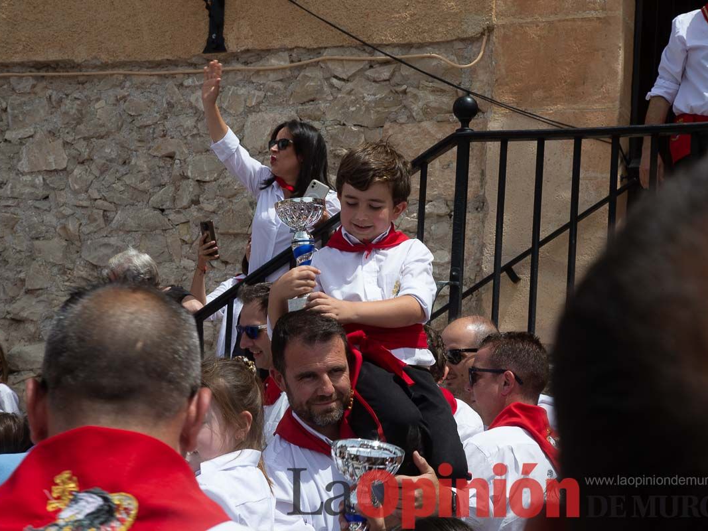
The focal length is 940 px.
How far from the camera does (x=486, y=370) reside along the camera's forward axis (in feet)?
12.3

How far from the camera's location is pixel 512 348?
3722 millimetres

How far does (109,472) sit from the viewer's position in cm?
142

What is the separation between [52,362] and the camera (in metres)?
1.59

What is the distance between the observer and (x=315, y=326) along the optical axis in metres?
3.27

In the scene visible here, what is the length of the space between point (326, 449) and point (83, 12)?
16.4 ft

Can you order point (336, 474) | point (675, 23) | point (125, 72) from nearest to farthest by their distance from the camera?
point (336, 474) < point (675, 23) < point (125, 72)

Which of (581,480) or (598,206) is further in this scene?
(598,206)

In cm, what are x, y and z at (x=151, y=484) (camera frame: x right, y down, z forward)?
(-31, 33, 142)

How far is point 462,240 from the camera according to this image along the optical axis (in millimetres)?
4307

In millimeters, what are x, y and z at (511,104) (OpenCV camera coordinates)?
(995, -1014, 5906)

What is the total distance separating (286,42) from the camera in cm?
654

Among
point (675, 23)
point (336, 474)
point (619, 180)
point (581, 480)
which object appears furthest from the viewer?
point (619, 180)

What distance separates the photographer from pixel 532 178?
5750 mm

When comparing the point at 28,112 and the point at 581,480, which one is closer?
the point at 581,480

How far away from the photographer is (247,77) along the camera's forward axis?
6659 millimetres

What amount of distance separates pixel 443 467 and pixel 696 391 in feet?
9.10

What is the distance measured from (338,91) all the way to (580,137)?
2.65 metres

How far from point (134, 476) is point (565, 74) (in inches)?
193

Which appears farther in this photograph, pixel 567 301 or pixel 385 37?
pixel 385 37

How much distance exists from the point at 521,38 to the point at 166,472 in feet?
16.3

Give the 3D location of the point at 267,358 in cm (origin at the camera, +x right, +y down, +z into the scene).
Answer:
(-40, 43, 433)

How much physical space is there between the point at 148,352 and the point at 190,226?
523 cm
